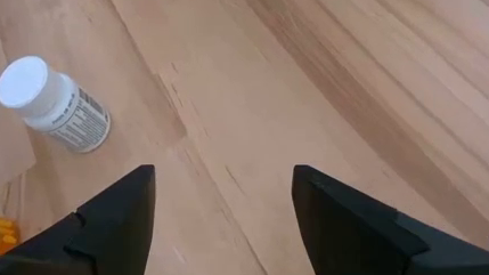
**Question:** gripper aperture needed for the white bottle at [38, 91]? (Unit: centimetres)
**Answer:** approximately 4.7cm

